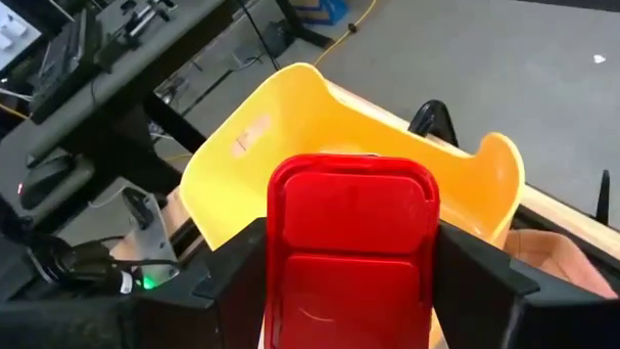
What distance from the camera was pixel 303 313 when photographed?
0.090 metres

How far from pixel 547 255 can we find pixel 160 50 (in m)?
0.615

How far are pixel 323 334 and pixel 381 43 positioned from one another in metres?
1.943

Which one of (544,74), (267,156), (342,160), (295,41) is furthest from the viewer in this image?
(295,41)

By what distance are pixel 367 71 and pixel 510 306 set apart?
1.815 metres

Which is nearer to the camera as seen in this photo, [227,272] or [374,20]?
[227,272]

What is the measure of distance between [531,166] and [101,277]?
4.032 feet

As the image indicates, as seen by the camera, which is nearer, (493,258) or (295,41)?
(493,258)

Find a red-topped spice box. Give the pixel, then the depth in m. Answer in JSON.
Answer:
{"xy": [353, 257], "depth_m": 0.089}

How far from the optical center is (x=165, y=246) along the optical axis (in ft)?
1.470

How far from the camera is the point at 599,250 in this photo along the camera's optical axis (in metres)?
0.230

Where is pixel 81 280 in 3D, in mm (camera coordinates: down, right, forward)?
(107, -231, 336)

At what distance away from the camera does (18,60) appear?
2.113 metres

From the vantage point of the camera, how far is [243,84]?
2306 millimetres

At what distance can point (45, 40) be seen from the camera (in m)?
2.157

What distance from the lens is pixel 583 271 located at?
195mm

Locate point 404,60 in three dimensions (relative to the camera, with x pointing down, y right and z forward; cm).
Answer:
(-57.4, 48.2, 166.1)

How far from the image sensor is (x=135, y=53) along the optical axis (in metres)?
0.582
